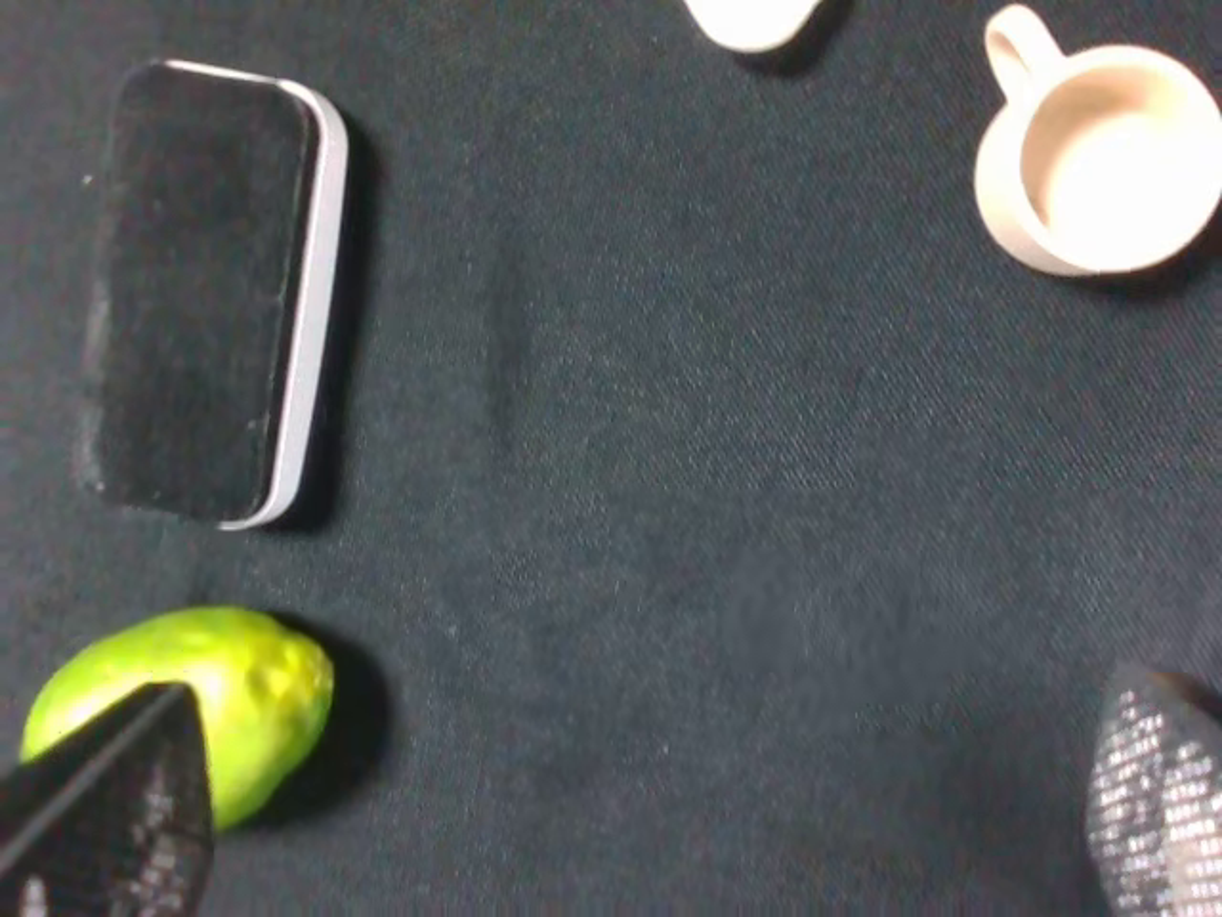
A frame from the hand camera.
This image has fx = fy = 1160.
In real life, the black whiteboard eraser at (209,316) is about 12.4 cm long.
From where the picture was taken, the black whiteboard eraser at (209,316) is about 32.6 cm away.
